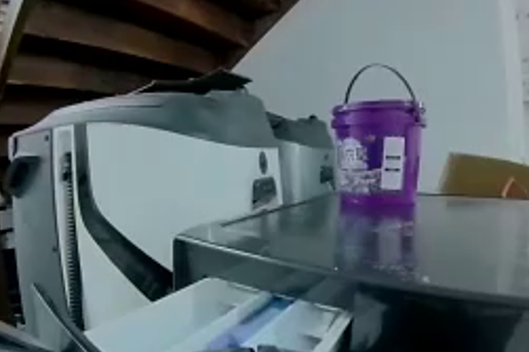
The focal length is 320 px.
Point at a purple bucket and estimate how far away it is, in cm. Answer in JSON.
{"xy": [378, 142], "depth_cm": 48.9}
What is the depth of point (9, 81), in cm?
114.3
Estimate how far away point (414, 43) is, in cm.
139.7
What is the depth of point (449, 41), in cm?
131.6
